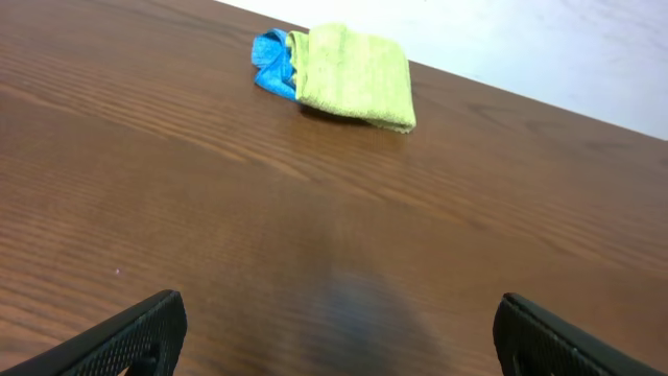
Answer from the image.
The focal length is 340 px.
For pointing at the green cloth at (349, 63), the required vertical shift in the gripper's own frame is up.
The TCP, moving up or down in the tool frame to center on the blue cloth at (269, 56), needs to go 3.4 cm up.
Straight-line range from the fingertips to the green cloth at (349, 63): 34.5 cm.
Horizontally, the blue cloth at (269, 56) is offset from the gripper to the left.
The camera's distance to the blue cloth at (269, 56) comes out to 42.4 cm.
